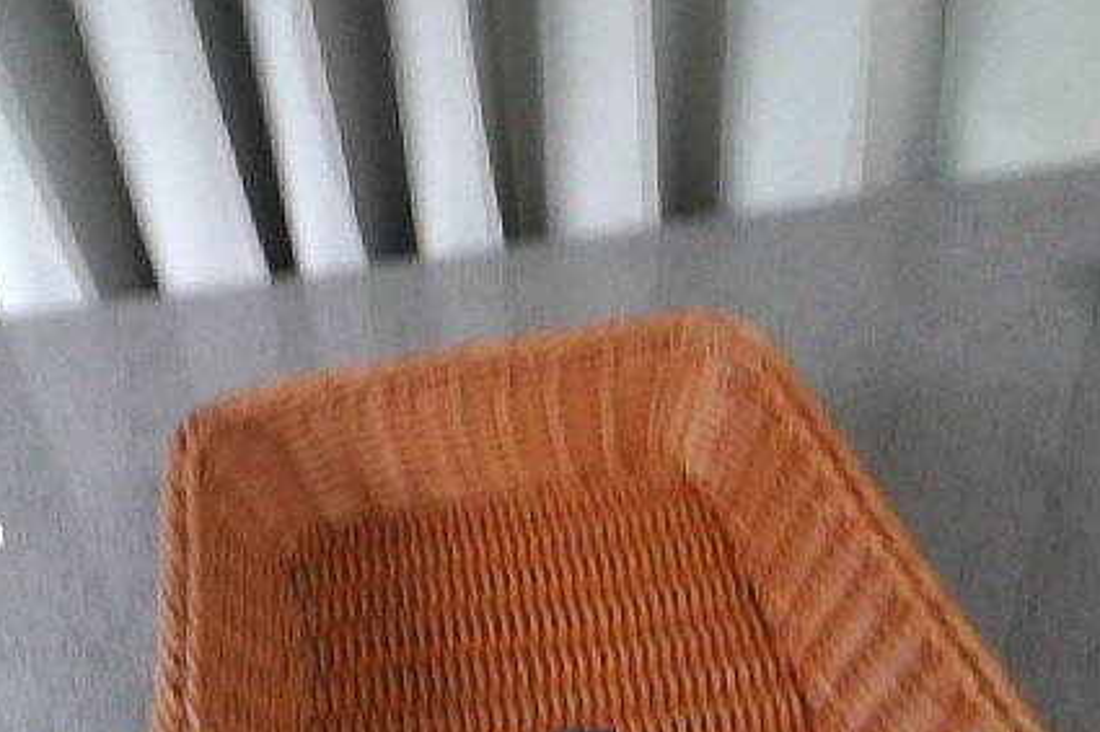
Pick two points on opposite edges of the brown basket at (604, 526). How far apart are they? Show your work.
Actual span ≈ 25.0 cm
Edge pixels: (155, 717), (1025, 709)
Apparent span = √((1025 − 155)² + (717 − 709)²) = 870 px
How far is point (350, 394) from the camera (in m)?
0.51
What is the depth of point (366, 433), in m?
0.51
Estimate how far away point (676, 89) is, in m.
0.69
